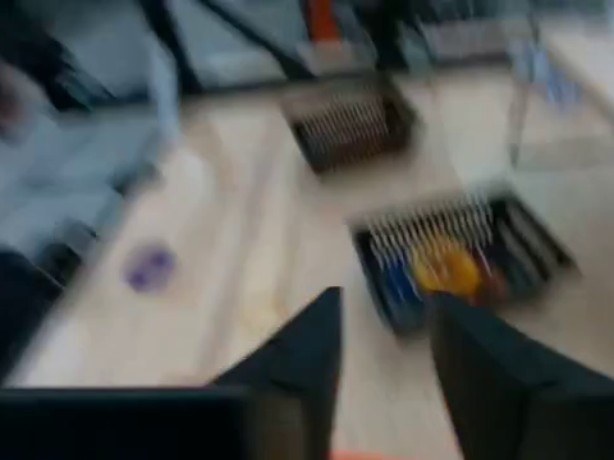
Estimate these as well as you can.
| camera range to pixel x=44, y=99 | 79 centimeters |
| spatial distance pixel x=260, y=249 to pixel x=90, y=84 | 59 centimeters |
| farther object (pixel x=296, y=125 | pixel x=210, y=115) | pixel x=210, y=115 |
